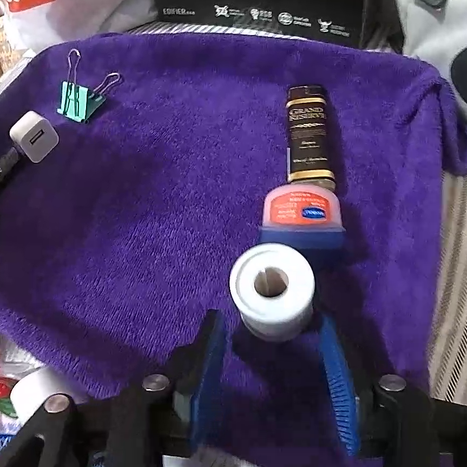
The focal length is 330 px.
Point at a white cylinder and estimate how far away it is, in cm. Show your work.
Position in the image: (271, 278)
Endpoints: (231, 292), (314, 292)
Size in pixels = 314 − 231 = 83 px
Physical size ≈ 2.8 cm
Depth = focal length × physical size / size in pixels = 330 × 2.8 / 83 = 11.1 cm
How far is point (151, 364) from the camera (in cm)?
12.9
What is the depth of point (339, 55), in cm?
17.8
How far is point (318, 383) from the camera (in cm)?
12.3
